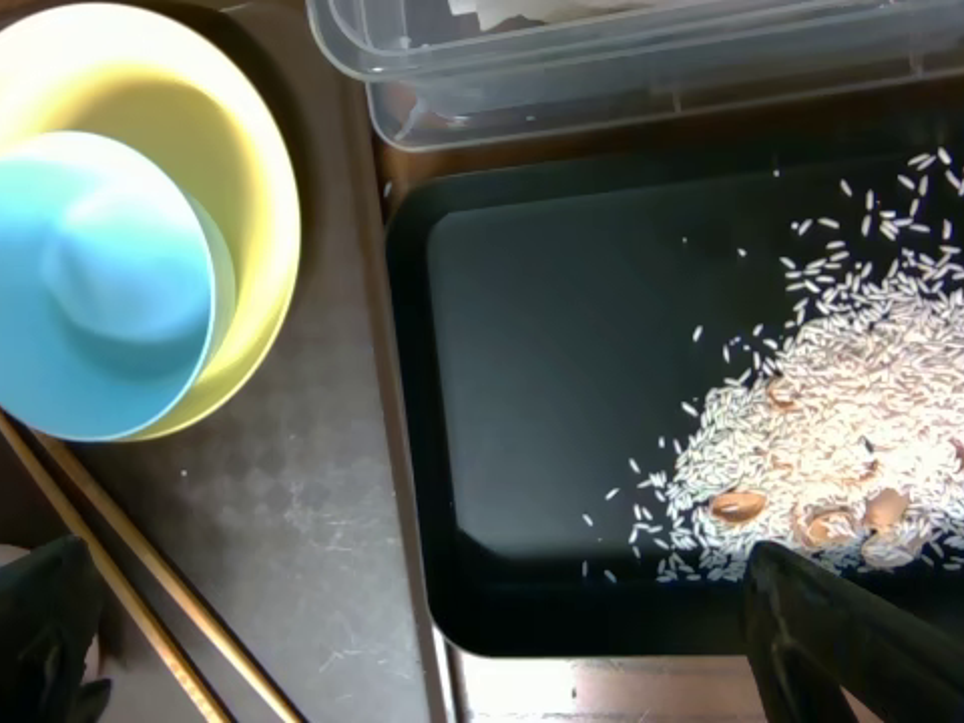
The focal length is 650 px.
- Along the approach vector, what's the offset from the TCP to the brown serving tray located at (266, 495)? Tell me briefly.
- Still 0.178 m.
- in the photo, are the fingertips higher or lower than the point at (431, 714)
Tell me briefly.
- In the photo, the fingertips appear higher than the point at (431, 714).
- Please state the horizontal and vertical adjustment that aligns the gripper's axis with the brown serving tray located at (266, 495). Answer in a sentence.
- The gripper should go 0.068 m to the left and 0.113 m down.
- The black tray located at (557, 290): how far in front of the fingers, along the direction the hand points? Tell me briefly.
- 0.186 m ahead.
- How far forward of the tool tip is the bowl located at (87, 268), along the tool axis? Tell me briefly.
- Something like 0.217 m.
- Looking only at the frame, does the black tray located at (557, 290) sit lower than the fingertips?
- No.
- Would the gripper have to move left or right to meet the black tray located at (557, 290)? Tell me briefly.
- Pretty sure it's right.
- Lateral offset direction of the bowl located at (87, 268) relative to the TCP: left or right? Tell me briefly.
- For the bowl located at (87, 268), it's left.
